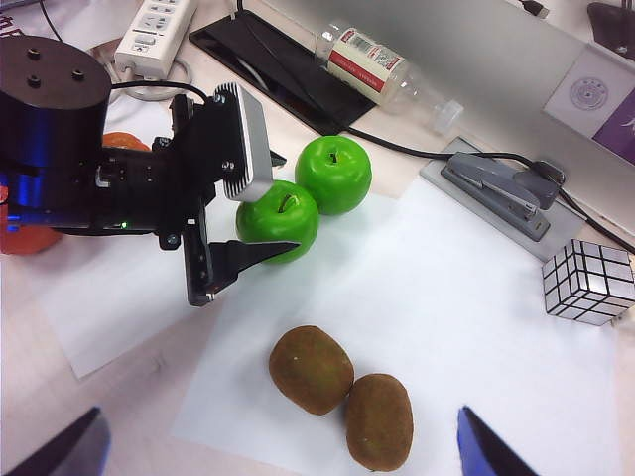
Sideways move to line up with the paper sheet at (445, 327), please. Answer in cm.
12.3 cm right
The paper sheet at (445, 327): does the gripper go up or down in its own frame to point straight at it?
down
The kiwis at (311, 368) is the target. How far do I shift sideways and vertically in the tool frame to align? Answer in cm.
0.5 cm left, then 19.1 cm down
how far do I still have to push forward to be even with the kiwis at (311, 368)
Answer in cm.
18.5 cm
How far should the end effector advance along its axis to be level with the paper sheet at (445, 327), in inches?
10.7 in
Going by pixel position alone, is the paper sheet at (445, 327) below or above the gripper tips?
above
